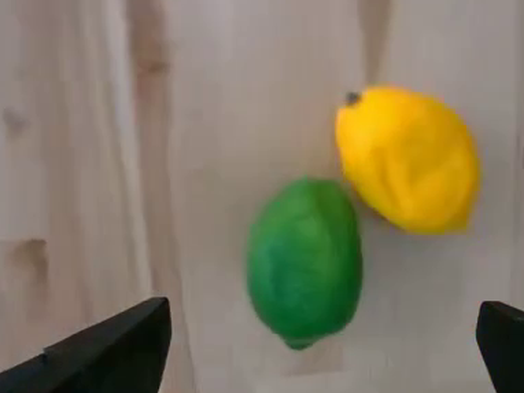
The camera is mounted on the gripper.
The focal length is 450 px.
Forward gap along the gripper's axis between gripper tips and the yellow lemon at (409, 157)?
2.6 inches
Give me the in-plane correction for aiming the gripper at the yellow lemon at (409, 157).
right 1.2 inches / up 1.2 inches
